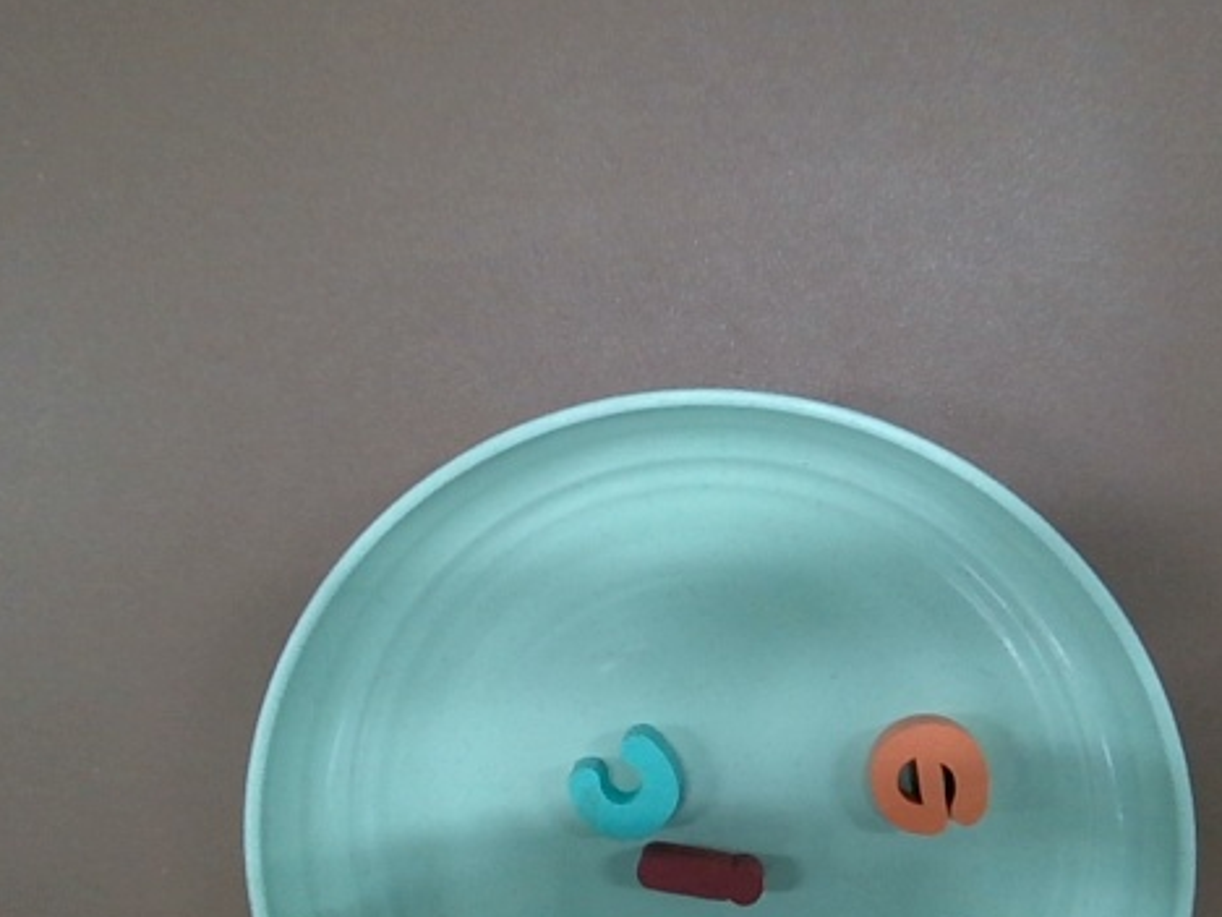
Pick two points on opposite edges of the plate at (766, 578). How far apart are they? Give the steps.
Actual size ~ 19.3 cm
Opposite edges: (249, 786), (1186, 786)
Size in pixels = 1186 - 249 = 937 px
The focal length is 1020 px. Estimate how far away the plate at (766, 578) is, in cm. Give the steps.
Depth = focal length * actual size / size in pixels = 1020 * 19.3 / 937 = 21.0 cm
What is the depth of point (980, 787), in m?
0.22
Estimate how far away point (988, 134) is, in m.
0.21
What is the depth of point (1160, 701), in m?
0.20
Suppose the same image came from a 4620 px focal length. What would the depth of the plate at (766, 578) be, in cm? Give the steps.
Depth = focal length * actual size / size in pixels = 4620 * 19.3 / 937 = 95.2 cm
